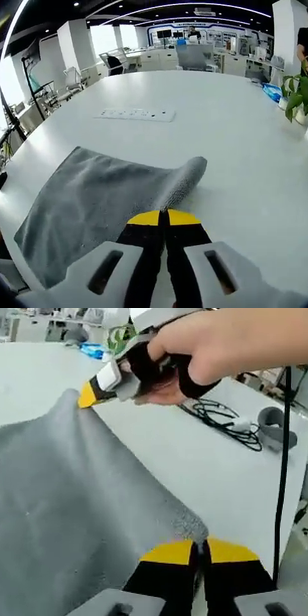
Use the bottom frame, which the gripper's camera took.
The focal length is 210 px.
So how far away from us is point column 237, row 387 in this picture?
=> The z-distance from the camera to point column 237, row 387 is 1.284 m.
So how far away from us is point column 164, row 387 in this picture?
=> The z-distance from the camera to point column 164, row 387 is 0.217 m.
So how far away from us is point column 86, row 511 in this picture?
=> The z-distance from the camera to point column 86, row 511 is 0.211 m.
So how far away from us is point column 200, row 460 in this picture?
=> The z-distance from the camera to point column 200, row 460 is 0.391 m.
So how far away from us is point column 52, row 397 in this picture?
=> The z-distance from the camera to point column 52, row 397 is 0.424 m.
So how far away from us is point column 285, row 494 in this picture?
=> The z-distance from the camera to point column 285, row 494 is 0.371 m.
